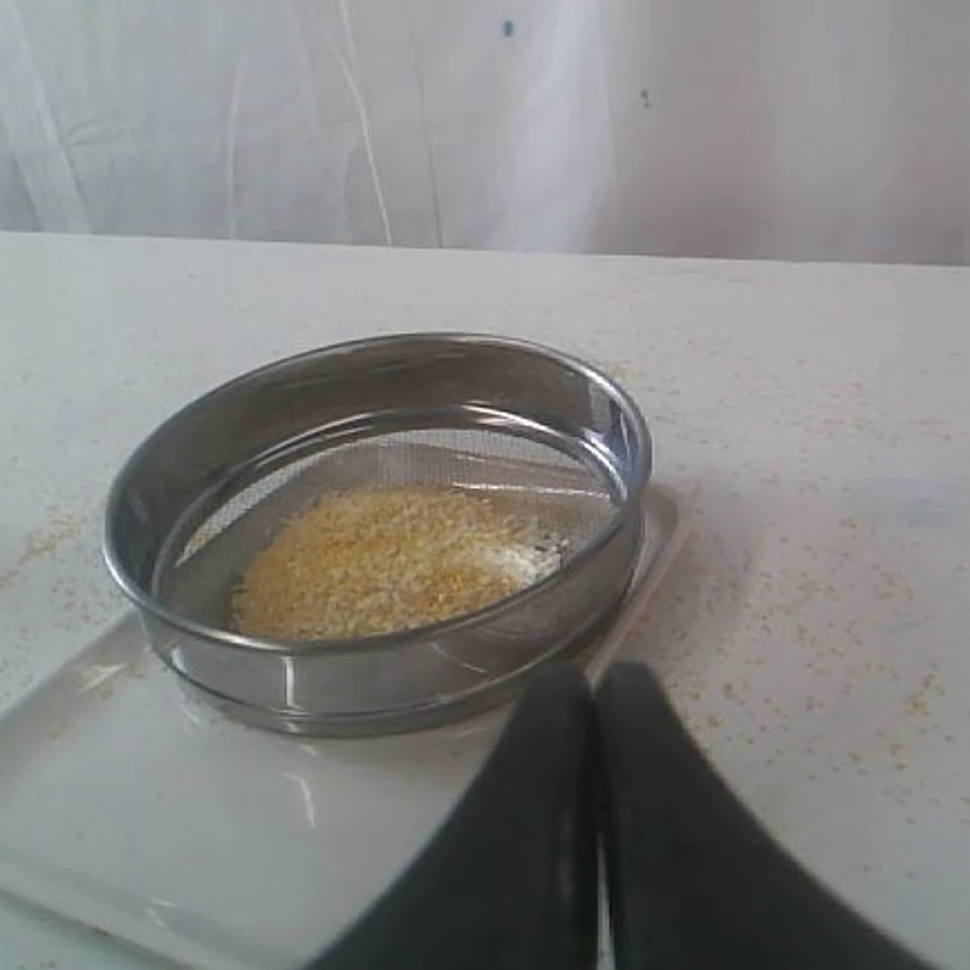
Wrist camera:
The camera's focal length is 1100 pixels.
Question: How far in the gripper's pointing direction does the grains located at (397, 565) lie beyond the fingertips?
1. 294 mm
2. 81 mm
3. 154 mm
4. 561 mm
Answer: 1

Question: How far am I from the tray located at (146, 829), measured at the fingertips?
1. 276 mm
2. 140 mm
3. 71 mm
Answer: 1

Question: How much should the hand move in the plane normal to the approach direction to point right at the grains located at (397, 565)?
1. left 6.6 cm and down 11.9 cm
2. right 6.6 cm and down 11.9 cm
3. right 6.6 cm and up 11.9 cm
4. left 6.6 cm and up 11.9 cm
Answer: 1

